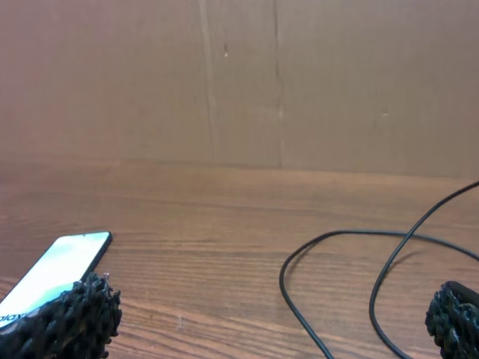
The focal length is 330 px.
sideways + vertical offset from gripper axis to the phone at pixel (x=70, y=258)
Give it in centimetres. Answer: It's 26.8cm left and 19.0cm down in the gripper's frame.
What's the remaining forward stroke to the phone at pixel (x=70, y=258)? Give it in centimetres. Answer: I'd say 25.3cm.
